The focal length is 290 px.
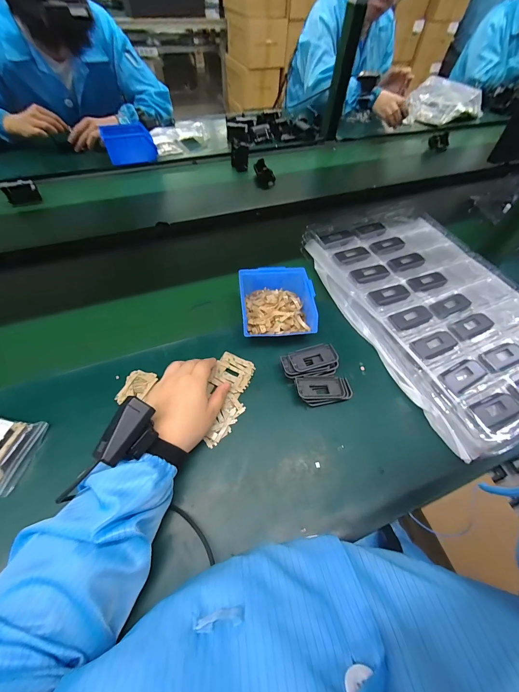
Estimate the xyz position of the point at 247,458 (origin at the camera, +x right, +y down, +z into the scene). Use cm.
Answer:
(-1.6, 15.5, 39.4)

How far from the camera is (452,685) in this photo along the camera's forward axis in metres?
0.164

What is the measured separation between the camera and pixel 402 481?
0.384 metres

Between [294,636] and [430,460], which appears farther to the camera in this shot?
[430,460]

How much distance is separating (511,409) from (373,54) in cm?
141.4

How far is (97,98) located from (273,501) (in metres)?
1.262

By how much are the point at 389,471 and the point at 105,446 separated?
355mm

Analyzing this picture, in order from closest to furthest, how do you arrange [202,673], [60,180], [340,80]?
[202,673]
[60,180]
[340,80]

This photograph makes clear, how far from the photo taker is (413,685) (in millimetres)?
165

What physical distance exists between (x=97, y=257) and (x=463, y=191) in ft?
3.206

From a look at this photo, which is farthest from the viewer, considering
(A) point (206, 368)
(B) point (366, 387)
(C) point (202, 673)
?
(B) point (366, 387)

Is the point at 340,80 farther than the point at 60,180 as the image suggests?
Yes

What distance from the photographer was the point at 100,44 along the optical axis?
2.736 ft

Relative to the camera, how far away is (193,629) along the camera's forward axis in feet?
0.623

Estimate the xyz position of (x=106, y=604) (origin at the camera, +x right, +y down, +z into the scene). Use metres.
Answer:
(-0.141, 0.238, 0.263)

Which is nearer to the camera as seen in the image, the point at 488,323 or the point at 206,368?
the point at 206,368

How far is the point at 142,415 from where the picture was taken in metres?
0.313

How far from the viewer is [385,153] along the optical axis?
43.34 inches

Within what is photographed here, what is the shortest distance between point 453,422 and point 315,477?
21.5 cm

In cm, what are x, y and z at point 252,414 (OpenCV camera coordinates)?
(-1.0, 10.3, 42.6)

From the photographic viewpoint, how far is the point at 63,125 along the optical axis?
80.0cm

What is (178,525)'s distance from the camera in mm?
347

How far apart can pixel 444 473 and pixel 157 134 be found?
3.712 ft
